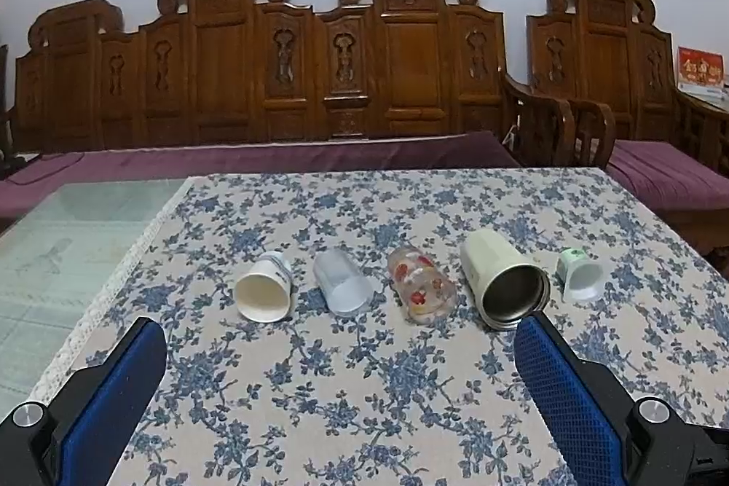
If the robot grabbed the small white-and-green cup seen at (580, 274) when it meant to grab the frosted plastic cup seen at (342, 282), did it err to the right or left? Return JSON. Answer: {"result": "right"}
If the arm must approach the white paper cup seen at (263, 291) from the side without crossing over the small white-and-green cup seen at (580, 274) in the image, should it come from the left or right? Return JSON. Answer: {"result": "left"}
